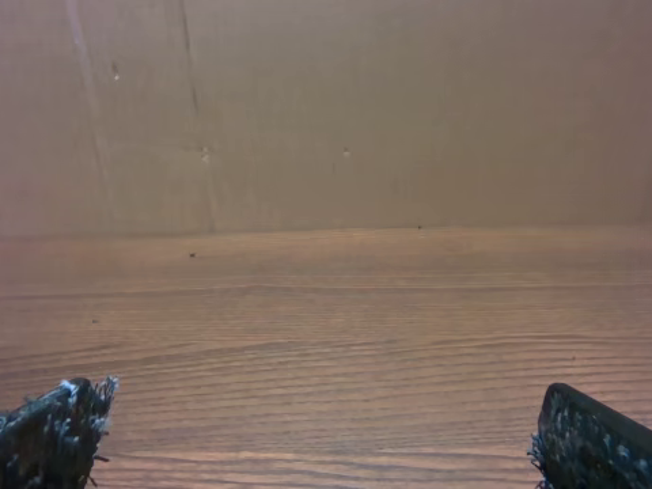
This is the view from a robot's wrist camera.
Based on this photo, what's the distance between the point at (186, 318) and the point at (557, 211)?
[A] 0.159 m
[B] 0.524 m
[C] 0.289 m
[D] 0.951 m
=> [B]
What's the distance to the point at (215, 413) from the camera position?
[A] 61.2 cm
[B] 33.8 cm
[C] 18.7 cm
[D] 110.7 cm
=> [B]
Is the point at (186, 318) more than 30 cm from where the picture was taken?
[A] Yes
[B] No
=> [A]
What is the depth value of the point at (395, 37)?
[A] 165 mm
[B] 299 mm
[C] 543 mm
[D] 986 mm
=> [C]
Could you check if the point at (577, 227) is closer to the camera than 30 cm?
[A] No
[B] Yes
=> [A]
